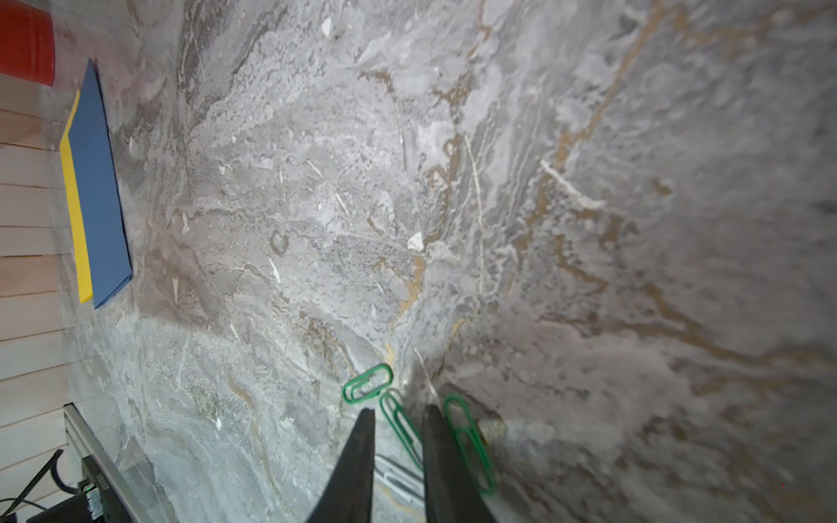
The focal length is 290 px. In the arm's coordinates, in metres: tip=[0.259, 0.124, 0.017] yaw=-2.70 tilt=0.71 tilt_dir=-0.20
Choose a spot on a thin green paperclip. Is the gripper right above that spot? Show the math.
Thin green paperclip: at (399, 416)
Spot straight below the gripper: (416, 412)
Error right in the picture ≈ -0.008 m
Error up in the picture ≈ -0.004 m
Picture right, in the arm's axes = (cos(yaw), sin(yaw)) = (cos(-2.70), sin(-2.70)) = (-0.904, -0.427)
Picture up, in the arm's axes = (-sin(yaw), cos(yaw)) = (0.427, -0.904)
Move = error right × picture right + error up × picture up = -0.008 × (-0.904, -0.427) + (-0.004) × (0.427, -0.904) = (0.006, 0.007) m
Goal = tip + move = (0.259, 0.124) + (0.006, 0.007) = (0.265, 0.131) m
Length of the move = √(0.006² + 0.007²) = 0.009 m
Lined up (within 0.02 m)? 0.009 < 0.02, so yes
